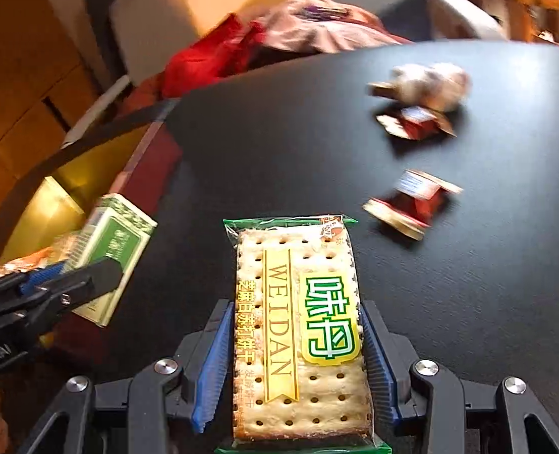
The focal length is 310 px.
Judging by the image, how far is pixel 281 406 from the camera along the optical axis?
9.1cm

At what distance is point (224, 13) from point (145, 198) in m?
0.86

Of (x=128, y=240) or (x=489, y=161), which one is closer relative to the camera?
(x=128, y=240)

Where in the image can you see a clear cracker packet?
(298, 326)

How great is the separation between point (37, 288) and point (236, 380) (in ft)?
0.35

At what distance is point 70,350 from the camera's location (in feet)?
0.76

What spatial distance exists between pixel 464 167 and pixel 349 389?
0.649 ft

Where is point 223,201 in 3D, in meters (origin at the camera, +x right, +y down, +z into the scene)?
(-0.051, -0.024, 0.280)

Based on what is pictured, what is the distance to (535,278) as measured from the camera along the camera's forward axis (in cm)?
13.8

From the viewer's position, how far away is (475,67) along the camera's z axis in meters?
0.29

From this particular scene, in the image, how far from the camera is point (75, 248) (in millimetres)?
155

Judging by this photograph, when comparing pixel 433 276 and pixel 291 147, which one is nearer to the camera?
pixel 433 276

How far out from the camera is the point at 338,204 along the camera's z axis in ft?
0.76

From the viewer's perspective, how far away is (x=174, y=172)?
34.5cm

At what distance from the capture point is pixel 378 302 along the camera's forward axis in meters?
0.17

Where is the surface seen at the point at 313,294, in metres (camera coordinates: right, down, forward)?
(0.012, 0.025, 0.113)

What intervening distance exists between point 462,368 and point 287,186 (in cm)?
19.3

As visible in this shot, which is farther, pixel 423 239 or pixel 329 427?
pixel 423 239
